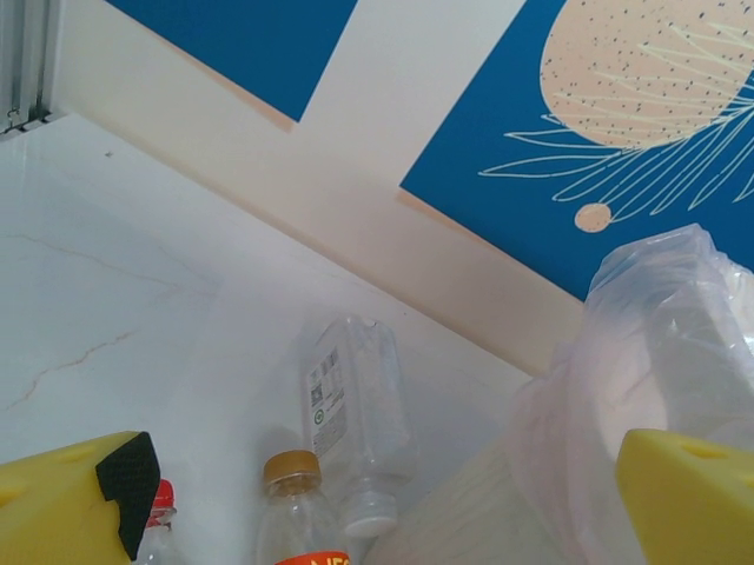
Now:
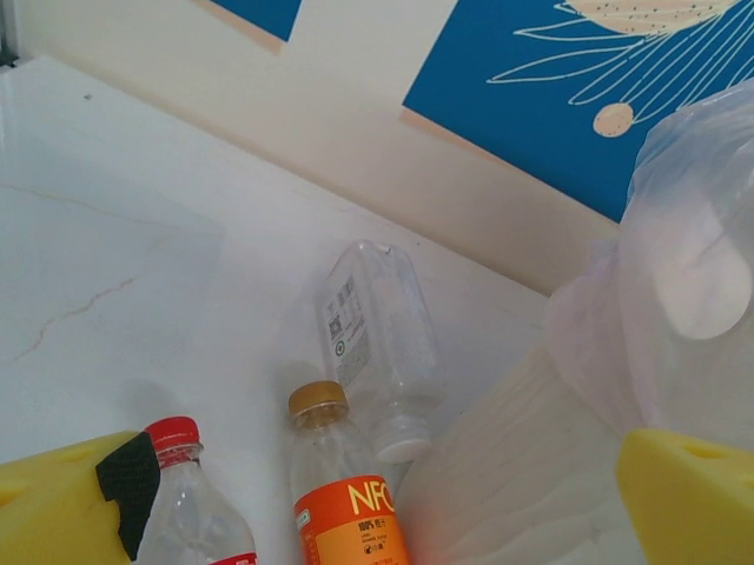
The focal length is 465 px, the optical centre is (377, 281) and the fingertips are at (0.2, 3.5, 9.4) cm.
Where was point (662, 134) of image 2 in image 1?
[615, 265]
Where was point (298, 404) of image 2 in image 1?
[273, 472]
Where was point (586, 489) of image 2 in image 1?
out of view
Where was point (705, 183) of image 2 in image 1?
[642, 318]
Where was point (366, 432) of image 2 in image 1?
[336, 505]
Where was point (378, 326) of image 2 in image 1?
[356, 401]
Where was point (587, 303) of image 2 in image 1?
[542, 409]
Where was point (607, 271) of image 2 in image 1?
[560, 382]
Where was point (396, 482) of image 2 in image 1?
[360, 556]
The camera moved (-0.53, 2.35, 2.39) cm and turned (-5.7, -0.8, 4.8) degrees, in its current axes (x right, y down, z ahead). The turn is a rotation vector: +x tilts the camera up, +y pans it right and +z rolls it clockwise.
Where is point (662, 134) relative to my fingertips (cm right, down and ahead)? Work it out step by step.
Same point in image 1: (615, 265)
Lens distortion: small
Corrected for the turn = (615, 265) rotated by (5.7, 0.8, -4.8) degrees = (622, 198)
Parallax in y = 198 − 134 = 64 px
Pixels from centre = 198 − 281 = -83 px
Depth = (focal length × move down − pixels from centre × move ahead) ÷ parallax = (465 × 2.35 − (-83) × 2.39) ÷ 64 = (1092.75 − (-198.37)) ÷ 64 = 1291.12 ÷ 64 = 20.2 cm
Right of the camera ≈ 12.6 cm
Down from the camera ≈ -6.5 cm
Offset = (right, down, depth) − fingertips = (12.6, -6.5, 20.2) − (0.2, 3.5, 9.4) = (12.4, -10.0, 10.8) cm
If I closed now, would that point be between the fingertips? no
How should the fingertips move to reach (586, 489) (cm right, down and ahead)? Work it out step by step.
Same point in image 1: out of view, so can't triangulate
Depth ≈ 17.4 cm
Right of the camera = (x − centre x) × depth ÷ focal length = (586 − 377) × 17.4 ÷ 465 = 7.8 cm
Down from the camera = (y − centre y) × depth ÷ focal length = (489 − 281) × 17.4 ÷ 465 = 7.8 cm
Offset = (right, down, depth) − fingertips = (7.8, 7.8, 17.4) − (0.2, 3.5, 9.4) = (7.6, 4.3, 8.0) cm
If I closed now, would that point be between the fingertips? no
